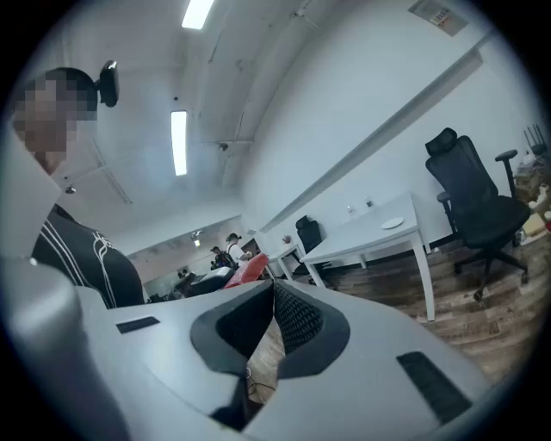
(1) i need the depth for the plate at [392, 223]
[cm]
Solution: 65.1 cm.
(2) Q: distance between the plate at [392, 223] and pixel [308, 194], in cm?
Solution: Straight line: 150.9 cm.
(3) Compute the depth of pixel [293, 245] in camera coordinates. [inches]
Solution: Roughly 104.6 in.
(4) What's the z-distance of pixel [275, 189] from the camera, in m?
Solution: It's roughly 2.430 m from the lens.
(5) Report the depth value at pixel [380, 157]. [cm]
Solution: 114.0 cm, roughly.
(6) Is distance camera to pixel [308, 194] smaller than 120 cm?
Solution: No
